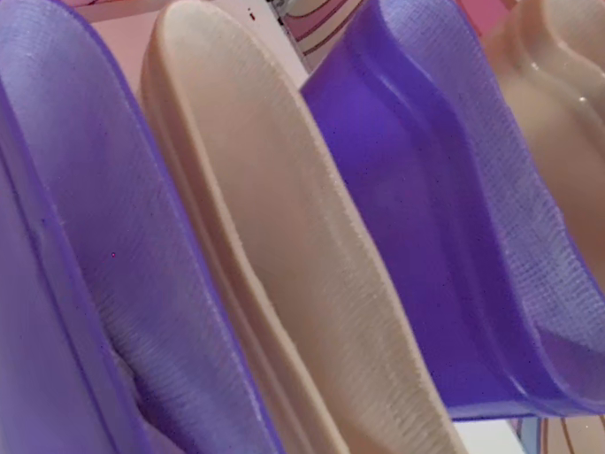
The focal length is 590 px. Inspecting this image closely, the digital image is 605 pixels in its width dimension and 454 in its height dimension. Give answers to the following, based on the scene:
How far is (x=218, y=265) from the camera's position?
6.71 inches

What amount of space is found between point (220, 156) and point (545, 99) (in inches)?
7.94

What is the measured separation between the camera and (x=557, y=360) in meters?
0.224

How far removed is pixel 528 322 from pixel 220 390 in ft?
0.375

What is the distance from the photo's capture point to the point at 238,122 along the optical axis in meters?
0.186

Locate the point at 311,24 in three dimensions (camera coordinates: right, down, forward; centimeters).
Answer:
(0.2, -21.4, 71.7)

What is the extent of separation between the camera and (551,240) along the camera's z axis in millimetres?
244

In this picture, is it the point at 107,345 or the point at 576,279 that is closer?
the point at 107,345

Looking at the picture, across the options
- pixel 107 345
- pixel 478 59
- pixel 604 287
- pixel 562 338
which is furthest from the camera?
pixel 604 287

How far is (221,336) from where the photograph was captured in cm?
14.8

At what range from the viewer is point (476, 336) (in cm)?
22.9

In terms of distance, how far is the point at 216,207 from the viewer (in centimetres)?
16.7

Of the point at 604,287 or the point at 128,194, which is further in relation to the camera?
the point at 604,287

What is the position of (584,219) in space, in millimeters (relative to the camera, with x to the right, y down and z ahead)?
(122, -3, 345)

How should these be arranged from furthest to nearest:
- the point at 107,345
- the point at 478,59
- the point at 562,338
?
the point at 478,59
the point at 562,338
the point at 107,345

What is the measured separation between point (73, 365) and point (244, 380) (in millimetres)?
42

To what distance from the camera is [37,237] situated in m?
0.130

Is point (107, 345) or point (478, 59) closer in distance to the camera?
point (107, 345)

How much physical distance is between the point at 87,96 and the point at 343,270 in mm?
90

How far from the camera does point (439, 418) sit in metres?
0.187

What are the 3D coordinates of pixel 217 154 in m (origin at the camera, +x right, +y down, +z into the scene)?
(-0.026, -0.020, 0.179)

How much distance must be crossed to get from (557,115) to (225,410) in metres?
0.250

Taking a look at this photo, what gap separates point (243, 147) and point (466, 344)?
0.334 feet
